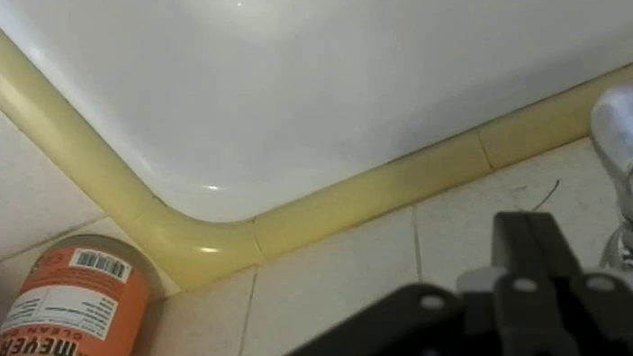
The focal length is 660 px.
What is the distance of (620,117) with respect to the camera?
0.196 m

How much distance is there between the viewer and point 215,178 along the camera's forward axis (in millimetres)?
416

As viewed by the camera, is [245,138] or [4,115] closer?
[4,115]

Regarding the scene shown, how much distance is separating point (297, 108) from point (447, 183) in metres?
0.100

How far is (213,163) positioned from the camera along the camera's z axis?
41.5 centimetres

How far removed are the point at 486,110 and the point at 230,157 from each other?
0.517ft

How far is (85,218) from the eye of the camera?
1.337ft

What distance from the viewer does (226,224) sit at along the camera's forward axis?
42.7cm

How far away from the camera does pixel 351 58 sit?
0.374 m

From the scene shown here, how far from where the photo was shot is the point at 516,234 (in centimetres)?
14.7

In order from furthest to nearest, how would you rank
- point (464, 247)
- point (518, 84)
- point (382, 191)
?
1. point (382, 191)
2. point (518, 84)
3. point (464, 247)

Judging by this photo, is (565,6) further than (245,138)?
No

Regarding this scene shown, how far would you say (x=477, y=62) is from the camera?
36.5cm

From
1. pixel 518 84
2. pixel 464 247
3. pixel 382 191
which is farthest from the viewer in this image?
pixel 382 191

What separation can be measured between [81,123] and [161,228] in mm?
78

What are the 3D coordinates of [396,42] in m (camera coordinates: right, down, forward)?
(0.045, -0.075, 0.364)

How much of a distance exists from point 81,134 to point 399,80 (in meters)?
0.178

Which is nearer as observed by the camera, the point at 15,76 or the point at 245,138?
the point at 15,76

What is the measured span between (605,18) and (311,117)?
17.6cm

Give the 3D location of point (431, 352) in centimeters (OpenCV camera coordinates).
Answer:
(2.0, 3.1, 11.4)

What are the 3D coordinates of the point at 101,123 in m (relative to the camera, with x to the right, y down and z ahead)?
(-0.118, -0.031, 0.388)

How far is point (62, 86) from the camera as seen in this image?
1.229ft

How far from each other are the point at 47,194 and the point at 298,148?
143mm
